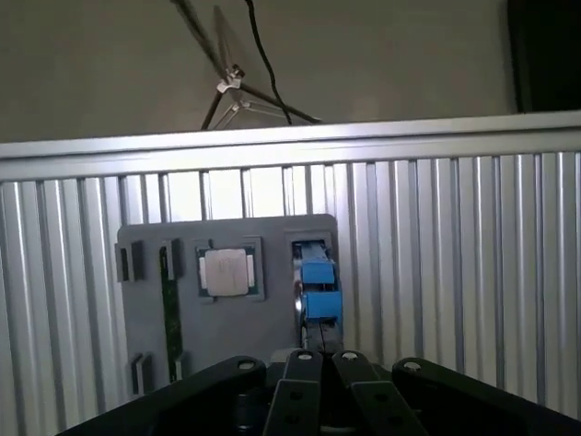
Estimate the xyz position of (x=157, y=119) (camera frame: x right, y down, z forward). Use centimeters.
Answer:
(-41.7, -31.0, 114.6)

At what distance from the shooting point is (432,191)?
1.151ft

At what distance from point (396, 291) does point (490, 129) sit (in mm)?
180

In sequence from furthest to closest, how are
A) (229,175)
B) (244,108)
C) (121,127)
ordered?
(121,127), (244,108), (229,175)

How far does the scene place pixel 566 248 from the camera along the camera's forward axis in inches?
13.79

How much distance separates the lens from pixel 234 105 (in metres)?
1.008

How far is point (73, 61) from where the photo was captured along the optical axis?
114.5 centimetres

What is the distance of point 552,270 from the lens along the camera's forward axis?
1.148 feet

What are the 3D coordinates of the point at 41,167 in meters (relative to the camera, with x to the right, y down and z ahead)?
(-0.237, -0.048, 0.344)

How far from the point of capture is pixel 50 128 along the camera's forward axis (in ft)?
3.745

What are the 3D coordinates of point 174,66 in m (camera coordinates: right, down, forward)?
(-0.365, -0.475, 1.146)

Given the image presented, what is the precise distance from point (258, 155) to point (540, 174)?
0.900 feet

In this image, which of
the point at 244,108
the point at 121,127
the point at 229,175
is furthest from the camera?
the point at 121,127

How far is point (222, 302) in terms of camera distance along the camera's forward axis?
1.116 ft

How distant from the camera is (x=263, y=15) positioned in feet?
3.757

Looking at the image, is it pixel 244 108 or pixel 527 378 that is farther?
pixel 244 108

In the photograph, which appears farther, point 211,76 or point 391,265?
point 211,76

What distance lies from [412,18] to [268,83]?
506mm

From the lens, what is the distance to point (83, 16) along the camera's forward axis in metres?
1.142

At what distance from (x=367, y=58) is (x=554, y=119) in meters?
0.900

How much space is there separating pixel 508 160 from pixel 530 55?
975 millimetres

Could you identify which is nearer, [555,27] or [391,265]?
[391,265]

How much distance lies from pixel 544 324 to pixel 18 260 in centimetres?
51.3
